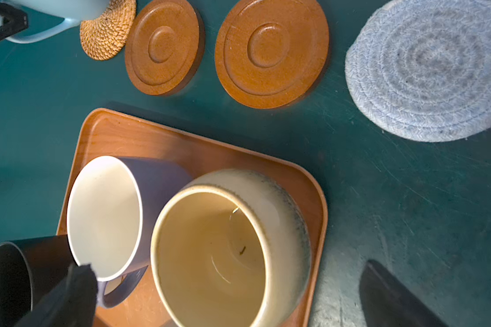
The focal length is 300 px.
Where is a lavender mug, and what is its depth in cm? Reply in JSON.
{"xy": [120, 194], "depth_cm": 28.1}
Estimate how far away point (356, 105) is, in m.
0.23
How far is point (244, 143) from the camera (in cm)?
27.9
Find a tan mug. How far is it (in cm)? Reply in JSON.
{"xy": [229, 239], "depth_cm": 26.0}
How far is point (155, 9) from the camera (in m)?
0.35
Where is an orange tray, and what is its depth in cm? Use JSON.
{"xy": [114, 133], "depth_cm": 36.3}
